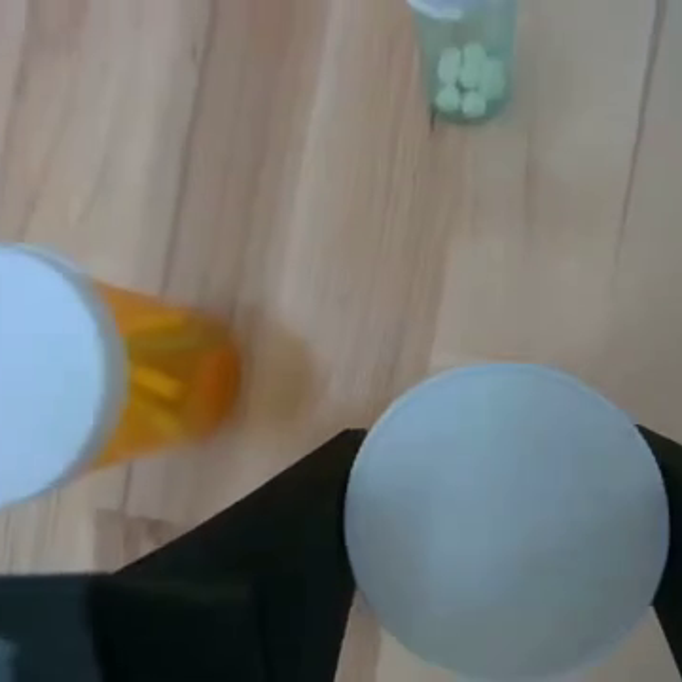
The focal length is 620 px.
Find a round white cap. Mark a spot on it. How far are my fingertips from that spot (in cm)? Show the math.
Where the fingertips would meet: at (489, 454), depth ≈ 11.0 cm
Round white cap: at (508, 523), depth ≈ 8.5 cm
Forward = object depth - fingertip depth = 8.5 - 11.0 = -2.5 cm
Right of the fingertips ≈ 0.0 cm
Down from the fingertips ≈ 0.5 cm
Distance = √(forward² + right² + down²) = √((-2.5)² + 0.0² + 0.5²) = 2.5 cm
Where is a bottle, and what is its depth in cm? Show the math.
Position in the image: (478, 72)
Opposite edges: (421, 61), (512, 61)
Size in the image = 512 - 421 = 91 px
True size ≈ 2.4 cm
Depth = focal length · true size / size in the image = 620 · 2.4 / 91 = 16.4 cm
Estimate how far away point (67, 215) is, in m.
0.175
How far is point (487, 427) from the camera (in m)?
0.086
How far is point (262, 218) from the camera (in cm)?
17.1
